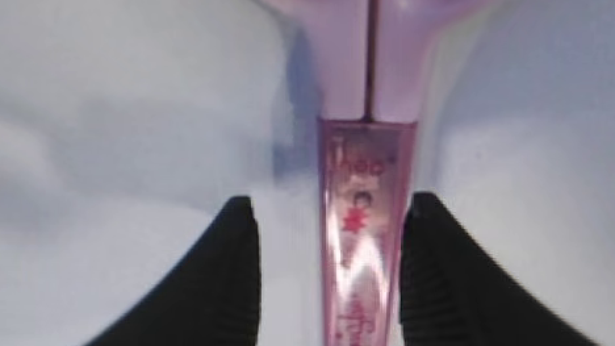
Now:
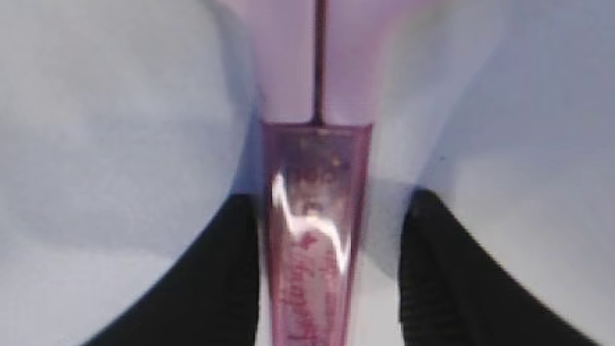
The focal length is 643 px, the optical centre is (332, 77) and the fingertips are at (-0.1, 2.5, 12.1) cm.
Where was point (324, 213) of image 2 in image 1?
[372, 201]
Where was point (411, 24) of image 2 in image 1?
[451, 34]
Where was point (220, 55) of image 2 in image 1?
[282, 61]
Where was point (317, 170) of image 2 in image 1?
[367, 162]
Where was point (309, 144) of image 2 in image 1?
[360, 138]
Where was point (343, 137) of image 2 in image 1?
[391, 132]
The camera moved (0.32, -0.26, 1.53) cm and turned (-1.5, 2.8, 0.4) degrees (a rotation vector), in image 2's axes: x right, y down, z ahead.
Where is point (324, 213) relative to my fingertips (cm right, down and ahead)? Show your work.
In image 1: (372, 201)
Lens distortion: small
Corrected for the turn = (372, 201) rotated by (1.5, -2.8, -0.4) degrees = (341, 183)
Disparity in y = 183 − 213 = -30 px
Pixels from centre = 183 − 77 = 106 px
Depth = (focal length × move down − pixels from centre × move ahead) ÷ disparity = (643 × (-0.26) − 106 × 1.53) ÷ (-30) = (-167.18 − 162.18) ÷ (-30) = -329.36 ÷ (-30) = 11.0 cm
Right of the camera = (x − centre x) × depth ÷ focal length = (324 − 332) × 11.0 ÷ 643 = -0.1 cm
Down from the camera = (y − centre y) × depth ÷ focal length = (213 − 77) × 11.0 ÷ 643 = 2.3 cm
From the fingertips = (right, down, depth) − fingertips = (-0.1, 2.3, 11.0) − (-0.1, 2.5, 12.1) = (0.0, -0.2, -1.1) cm
If I closed now, would that point be between the fingertips? yes
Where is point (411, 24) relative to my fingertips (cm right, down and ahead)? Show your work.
In image 1: (451, 34)
Lens distortion: small
Corrected for the turn = (451, 34) rotated by (1.5, -2.8, -0.4) degrees = (419, 17)
Disparity in x = 419 − 411 = 8 px, too small to triangulate
Depth by eye ≈ 10.2 cm
Right of the camera = (x − centre x) × depth ÷ focal length = (411 − 332) × 10.2 ÷ 643 = 1.3 cm
Down from the camera = (y − centre y) × depth ÷ focal length = (24 − 77) × 10.2 ÷ 643 = -0.8 cm
From the fingertips = (right, down, depth) − fingertips = (1.3, -0.8, 10.2) − (-0.1, 2.5, 12.1) = (1.4, -3.3, -1.9) cm
If I closed now, would that point be between the fingertips? no
